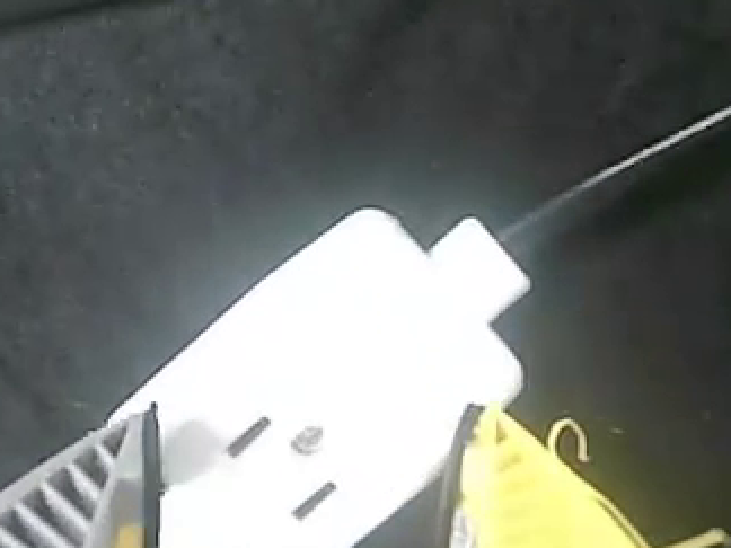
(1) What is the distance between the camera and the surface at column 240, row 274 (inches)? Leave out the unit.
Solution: 5.2
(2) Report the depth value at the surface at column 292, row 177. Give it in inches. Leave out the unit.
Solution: 5.1
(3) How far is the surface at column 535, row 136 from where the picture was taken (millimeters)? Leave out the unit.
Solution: 123
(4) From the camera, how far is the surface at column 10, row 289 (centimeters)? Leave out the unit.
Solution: 13.9
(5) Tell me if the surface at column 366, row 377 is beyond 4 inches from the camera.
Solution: yes
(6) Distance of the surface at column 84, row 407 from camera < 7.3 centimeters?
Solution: no
